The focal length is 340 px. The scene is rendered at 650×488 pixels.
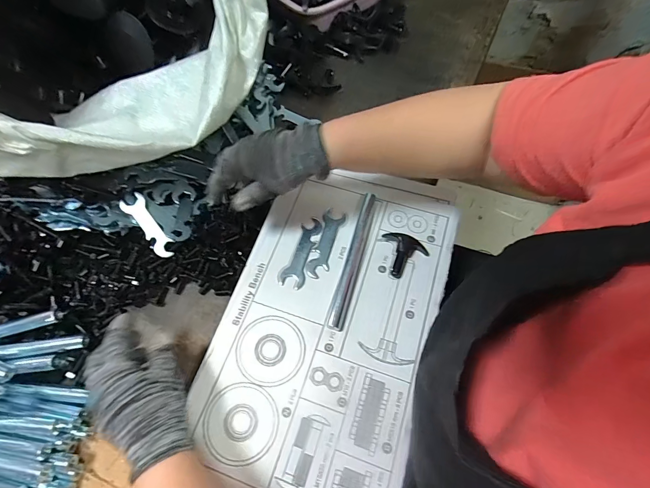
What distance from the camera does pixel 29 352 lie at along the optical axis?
0.369m

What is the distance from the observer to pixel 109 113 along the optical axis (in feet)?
1.394

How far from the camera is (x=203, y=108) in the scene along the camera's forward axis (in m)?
0.392

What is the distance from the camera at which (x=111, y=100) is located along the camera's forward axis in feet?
1.409

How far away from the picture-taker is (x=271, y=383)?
1.153ft

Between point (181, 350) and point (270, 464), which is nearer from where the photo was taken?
point (270, 464)

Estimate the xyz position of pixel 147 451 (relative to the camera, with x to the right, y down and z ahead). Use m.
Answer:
(-0.137, 0.160, 0.261)

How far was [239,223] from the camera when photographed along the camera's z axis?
17.19 inches

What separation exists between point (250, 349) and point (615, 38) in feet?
4.784

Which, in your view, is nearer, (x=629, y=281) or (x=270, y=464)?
(x=629, y=281)

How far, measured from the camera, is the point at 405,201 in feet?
1.438

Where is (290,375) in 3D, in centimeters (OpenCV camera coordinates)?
(-3.6, 13.7, 35.5)

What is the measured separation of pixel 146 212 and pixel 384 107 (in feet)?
1.043

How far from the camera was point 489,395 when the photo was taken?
0.227 m

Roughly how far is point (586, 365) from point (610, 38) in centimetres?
139.5

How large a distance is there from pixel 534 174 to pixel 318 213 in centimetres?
24.2

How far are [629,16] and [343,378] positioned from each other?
55.20 inches

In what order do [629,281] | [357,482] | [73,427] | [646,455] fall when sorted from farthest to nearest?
1. [73,427]
2. [357,482]
3. [629,281]
4. [646,455]

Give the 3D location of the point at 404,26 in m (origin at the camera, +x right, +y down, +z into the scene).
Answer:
(0.144, -0.392, 0.612)

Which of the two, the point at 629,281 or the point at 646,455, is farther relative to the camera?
the point at 629,281

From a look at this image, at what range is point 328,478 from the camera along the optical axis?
1.039 ft

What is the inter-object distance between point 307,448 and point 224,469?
8.0 centimetres

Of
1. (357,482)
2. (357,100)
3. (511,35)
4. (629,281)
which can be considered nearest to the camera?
(629,281)
